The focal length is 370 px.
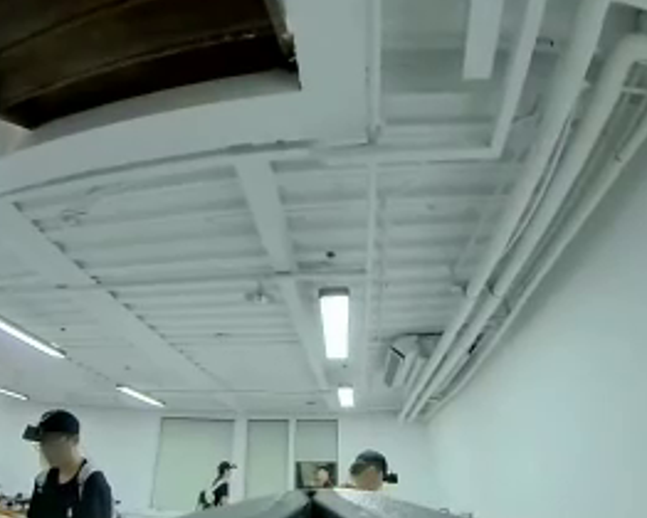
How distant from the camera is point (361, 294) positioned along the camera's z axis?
9.011 ft

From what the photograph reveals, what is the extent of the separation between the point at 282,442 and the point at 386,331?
2178mm

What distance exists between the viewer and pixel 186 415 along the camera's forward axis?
4.529 meters

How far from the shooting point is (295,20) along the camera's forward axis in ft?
3.454

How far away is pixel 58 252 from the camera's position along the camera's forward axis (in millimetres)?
2402

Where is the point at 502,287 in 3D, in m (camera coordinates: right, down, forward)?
(1.067, 0.151, 2.116)

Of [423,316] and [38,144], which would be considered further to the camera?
[423,316]

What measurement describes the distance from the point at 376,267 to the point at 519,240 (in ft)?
3.441

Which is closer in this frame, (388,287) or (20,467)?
(388,287)

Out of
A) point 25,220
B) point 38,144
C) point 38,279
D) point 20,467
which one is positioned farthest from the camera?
point 20,467

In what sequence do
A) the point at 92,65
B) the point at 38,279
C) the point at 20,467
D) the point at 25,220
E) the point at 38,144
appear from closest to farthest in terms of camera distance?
the point at 92,65 < the point at 38,144 < the point at 25,220 < the point at 38,279 < the point at 20,467

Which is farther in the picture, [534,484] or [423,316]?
[423,316]

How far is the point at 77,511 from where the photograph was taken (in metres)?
1.180

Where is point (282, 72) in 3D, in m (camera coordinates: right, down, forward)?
(-0.146, -0.701, 1.344)

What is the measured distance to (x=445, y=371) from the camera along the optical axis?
11.113 feet

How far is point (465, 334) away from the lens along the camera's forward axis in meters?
2.753

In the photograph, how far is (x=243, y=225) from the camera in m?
2.263

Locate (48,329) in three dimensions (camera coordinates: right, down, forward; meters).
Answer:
(-2.999, 0.694, 3.425)

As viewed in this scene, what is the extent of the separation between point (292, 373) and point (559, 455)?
10.409 ft

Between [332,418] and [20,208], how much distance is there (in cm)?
414.1

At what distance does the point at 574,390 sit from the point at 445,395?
2.454 meters

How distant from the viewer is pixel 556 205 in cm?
152.3

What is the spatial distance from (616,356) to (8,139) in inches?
119.38
